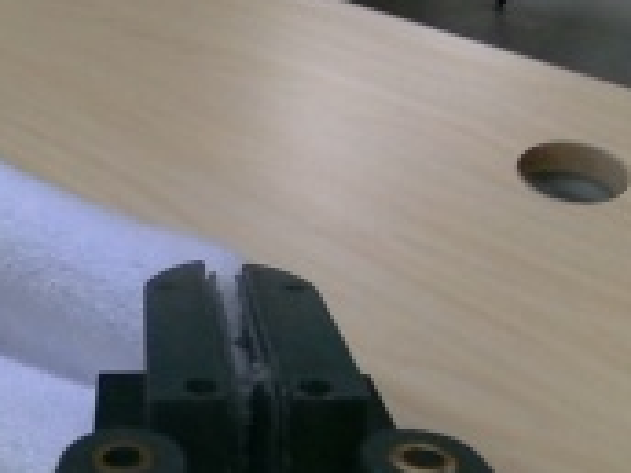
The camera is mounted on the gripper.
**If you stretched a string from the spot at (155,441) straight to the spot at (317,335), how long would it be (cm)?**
2.8 cm.

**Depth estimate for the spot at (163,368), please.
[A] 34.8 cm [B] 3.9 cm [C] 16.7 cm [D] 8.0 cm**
D

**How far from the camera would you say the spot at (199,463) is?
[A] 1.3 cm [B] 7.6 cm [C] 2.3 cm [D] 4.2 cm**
B

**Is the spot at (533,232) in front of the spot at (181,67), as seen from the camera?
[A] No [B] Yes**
B

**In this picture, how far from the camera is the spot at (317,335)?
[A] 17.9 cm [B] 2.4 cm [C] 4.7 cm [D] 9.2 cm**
D

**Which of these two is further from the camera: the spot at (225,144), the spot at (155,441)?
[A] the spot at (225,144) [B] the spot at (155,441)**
A

